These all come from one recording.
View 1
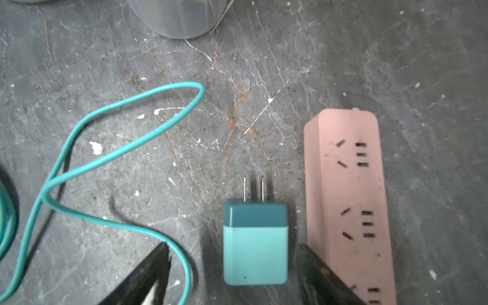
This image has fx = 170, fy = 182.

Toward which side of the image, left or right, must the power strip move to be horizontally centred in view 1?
Left.
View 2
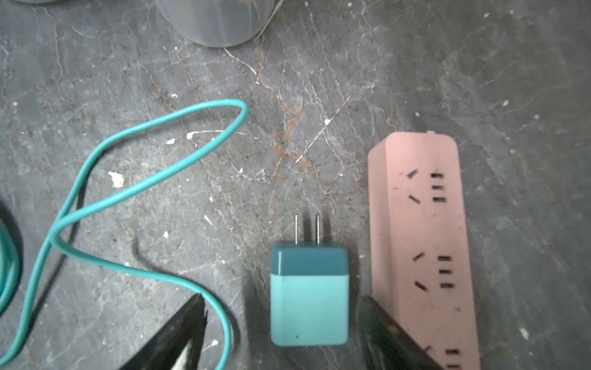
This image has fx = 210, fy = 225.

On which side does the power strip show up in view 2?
Right.
